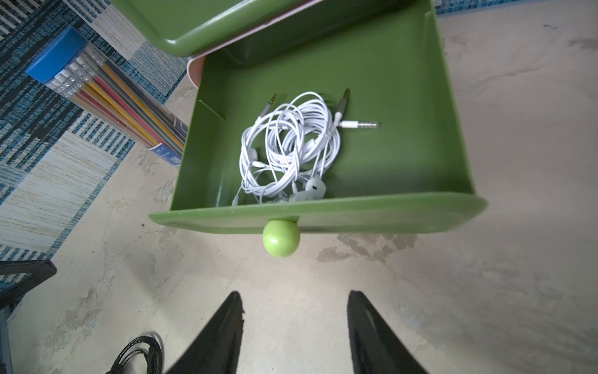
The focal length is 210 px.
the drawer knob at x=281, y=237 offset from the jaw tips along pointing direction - 0.040m.
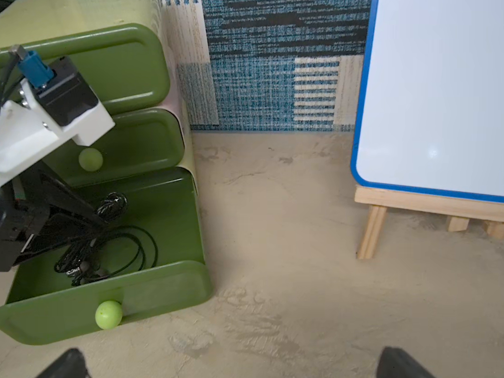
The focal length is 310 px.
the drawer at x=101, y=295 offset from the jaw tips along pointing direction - 0.154m.
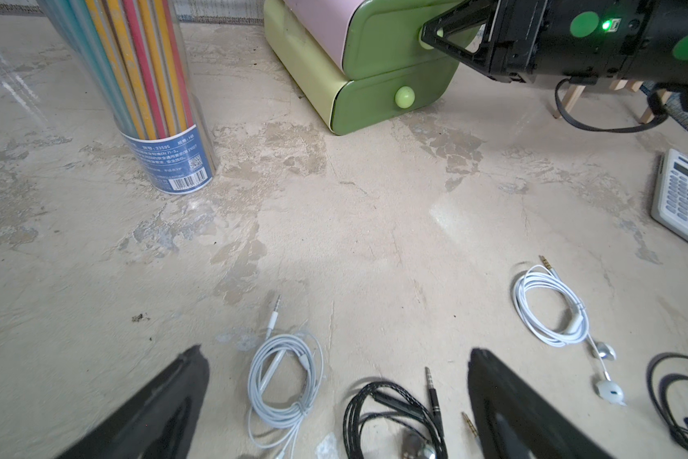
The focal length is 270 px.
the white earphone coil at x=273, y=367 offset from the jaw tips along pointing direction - 0.070m.
